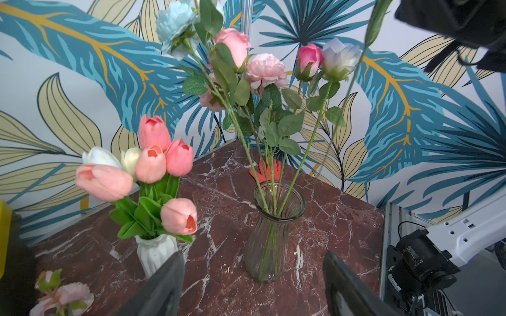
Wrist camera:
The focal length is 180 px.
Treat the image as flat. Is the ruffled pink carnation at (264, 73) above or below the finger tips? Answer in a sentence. In the image, the ruffled pink carnation at (264, 73) is above the finger tips.
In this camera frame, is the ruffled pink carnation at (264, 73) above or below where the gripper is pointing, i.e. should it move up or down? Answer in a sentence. To be aimed dead at the ruffled pink carnation at (264, 73), I should move in my camera view up.
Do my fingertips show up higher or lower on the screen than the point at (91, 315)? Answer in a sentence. In the photo, the fingertips appear higher than the point at (91, 315).
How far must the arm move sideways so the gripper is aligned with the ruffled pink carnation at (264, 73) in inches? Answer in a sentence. To be in line with the ruffled pink carnation at (264, 73), the fingertips should slide 0.8 inches to the right.
